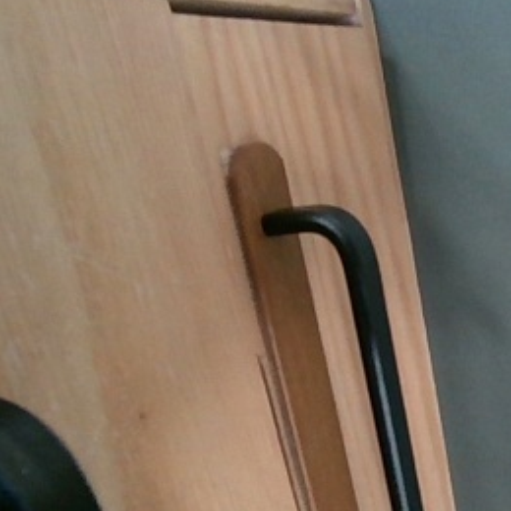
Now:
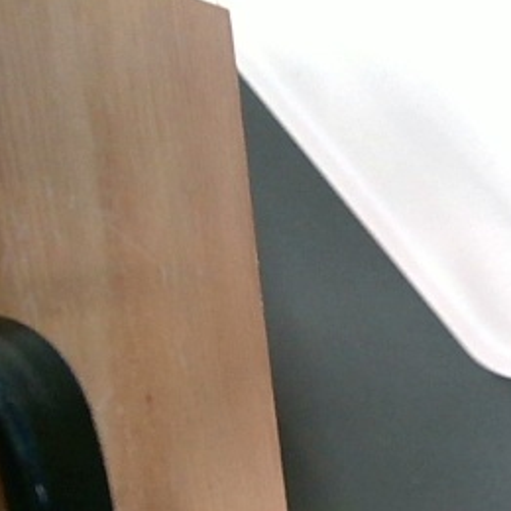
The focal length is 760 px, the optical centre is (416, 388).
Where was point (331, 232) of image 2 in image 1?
out of view
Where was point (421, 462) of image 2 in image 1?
out of view
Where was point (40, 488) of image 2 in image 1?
on the gripper
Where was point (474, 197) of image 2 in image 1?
out of view
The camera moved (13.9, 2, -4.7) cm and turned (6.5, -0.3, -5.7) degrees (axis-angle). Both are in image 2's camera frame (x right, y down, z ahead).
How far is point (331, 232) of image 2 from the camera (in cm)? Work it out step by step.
Same point in image 1: out of view, so can't triangulate
Depth by eye ≈ 37.0 cm
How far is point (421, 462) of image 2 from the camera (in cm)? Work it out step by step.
Same point in image 1: out of view, so can't triangulate
Depth by eye ≈ 38.4 cm
